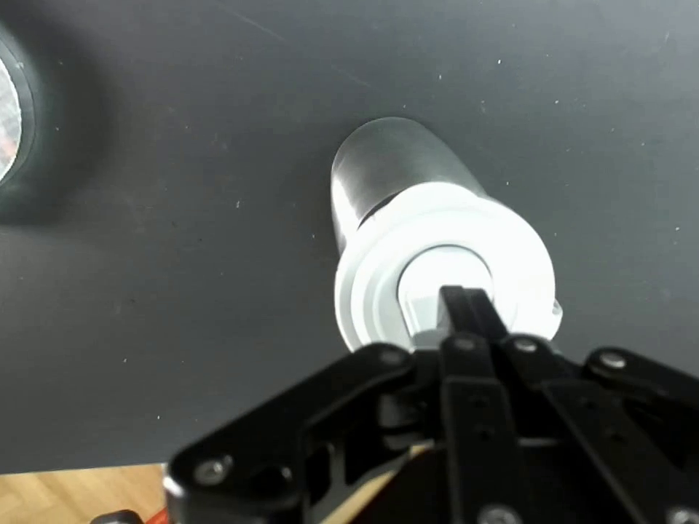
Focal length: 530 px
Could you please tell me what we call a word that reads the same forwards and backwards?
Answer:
A palindrome
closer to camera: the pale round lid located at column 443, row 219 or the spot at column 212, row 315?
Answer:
the pale round lid located at column 443, row 219
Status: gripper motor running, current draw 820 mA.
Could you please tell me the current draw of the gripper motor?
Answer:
The gripper motor is drawing 820 mA.
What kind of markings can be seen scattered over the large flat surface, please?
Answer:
Small pale specks and faint scratches
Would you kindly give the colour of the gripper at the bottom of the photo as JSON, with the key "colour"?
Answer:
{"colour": "black"}
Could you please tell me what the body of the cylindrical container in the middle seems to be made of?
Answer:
Brushed metal
